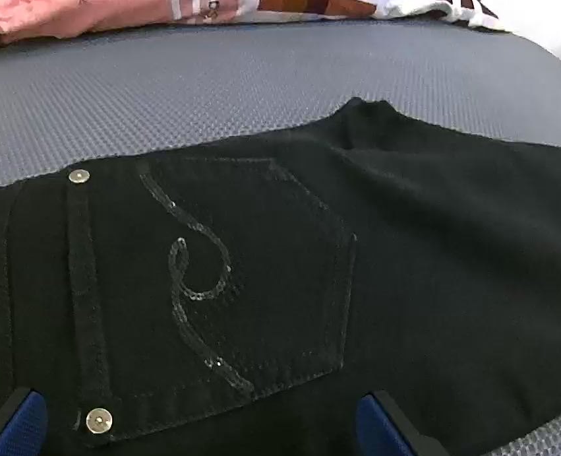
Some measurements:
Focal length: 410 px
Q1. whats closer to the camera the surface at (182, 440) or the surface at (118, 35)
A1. the surface at (182, 440)

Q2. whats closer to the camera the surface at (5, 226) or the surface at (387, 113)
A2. the surface at (5, 226)

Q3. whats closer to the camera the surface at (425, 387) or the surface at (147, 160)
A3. the surface at (425, 387)

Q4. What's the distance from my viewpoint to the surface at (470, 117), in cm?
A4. 34.5 cm

